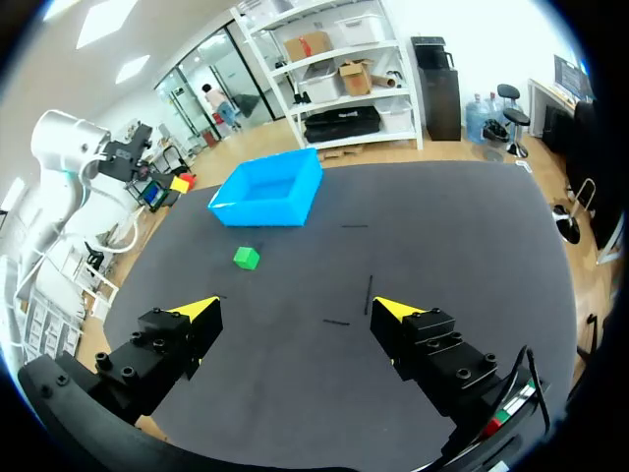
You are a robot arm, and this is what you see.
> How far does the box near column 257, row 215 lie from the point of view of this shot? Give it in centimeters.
40.6
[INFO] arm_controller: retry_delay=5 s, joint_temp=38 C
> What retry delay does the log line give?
The log line gives a retry delay of 5 s.
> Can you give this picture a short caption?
Gripper over a dark tabletop
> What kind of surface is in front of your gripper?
It is a dark grey tabletop with a few thin black marks on it.
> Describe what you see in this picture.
A black gripper with yellow-edged fingers reaches over a dark grey table holding a blue bin and a small green cube, with a white robot arm and storage shelves in the background.
